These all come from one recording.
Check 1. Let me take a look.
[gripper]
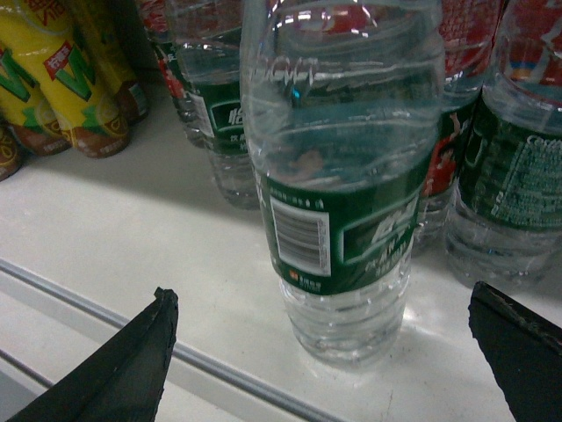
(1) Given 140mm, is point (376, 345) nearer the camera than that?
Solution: No
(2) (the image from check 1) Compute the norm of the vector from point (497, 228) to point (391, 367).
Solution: 94mm
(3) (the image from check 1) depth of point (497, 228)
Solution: 183mm
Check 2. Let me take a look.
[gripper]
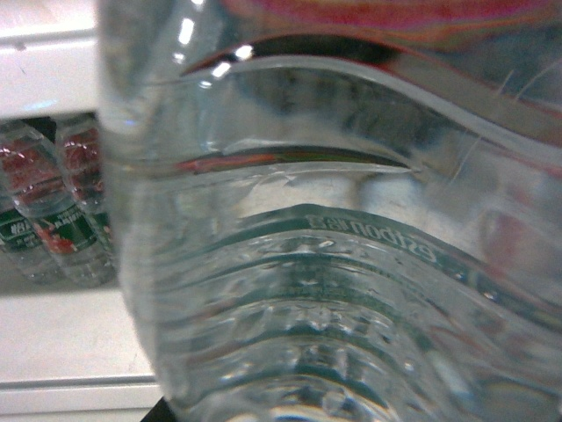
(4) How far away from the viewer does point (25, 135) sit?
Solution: 332mm
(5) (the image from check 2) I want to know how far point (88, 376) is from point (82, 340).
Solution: 45mm
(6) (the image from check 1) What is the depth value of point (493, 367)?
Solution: 89mm
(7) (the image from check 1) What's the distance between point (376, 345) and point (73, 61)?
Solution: 357mm
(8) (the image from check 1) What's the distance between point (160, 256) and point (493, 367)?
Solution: 246mm
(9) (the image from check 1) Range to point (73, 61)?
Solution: 328mm
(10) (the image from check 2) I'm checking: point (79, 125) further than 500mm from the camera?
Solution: No
